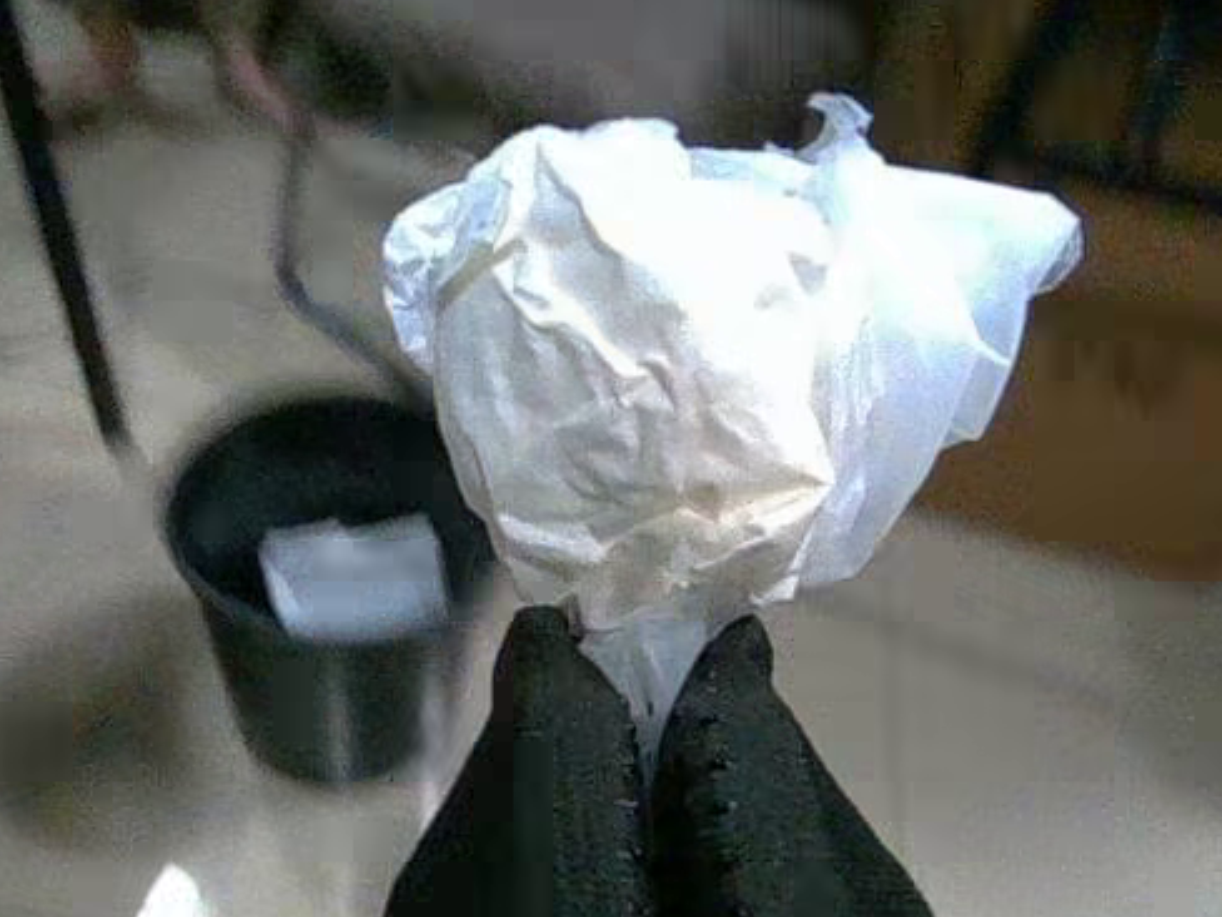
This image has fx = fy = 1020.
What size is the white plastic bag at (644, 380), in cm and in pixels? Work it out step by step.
Actual span ≈ 5.1 cm
Endpoints: (475, 512), (914, 170)
Span in the image = √((914 − 475)² + (512 − 170)²) = 556 px
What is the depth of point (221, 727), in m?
0.837
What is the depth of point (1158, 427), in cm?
94.3
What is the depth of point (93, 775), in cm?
80.5
